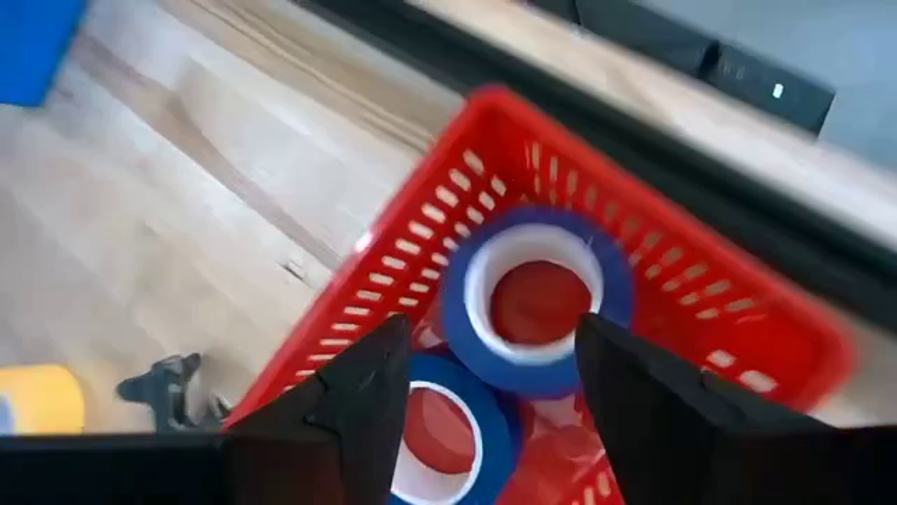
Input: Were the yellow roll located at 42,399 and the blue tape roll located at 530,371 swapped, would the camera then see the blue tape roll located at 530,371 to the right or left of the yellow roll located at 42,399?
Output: left
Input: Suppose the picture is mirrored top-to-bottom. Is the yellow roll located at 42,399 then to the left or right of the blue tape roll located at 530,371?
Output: left
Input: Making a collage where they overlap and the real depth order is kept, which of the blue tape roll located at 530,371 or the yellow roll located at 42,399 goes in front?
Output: the blue tape roll
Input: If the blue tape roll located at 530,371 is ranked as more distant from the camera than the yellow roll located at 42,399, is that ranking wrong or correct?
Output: wrong
